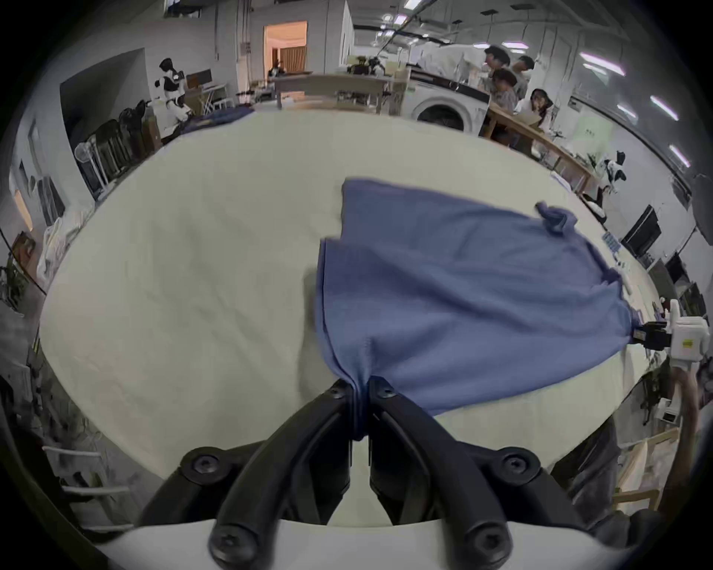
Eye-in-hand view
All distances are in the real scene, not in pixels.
Now find how far pixel (291, 399) is from pixel (302, 390). A rough figure will do. Approximately 1 cm.
Now find how far pixel (176, 294) is from pixel (469, 334). A rough figure will do. Approximately 30 cm.
Now find how far pixel (510, 131) is from pixel (404, 166). A rough figure will do. Approximately 227 cm.
Pixel (510, 131) is how far from the camera? A rough figure will do. Looks like 140 cm.
Please report the distance between the lens and pixel (291, 399). A rough figure will do. Estimated at 14 cm.
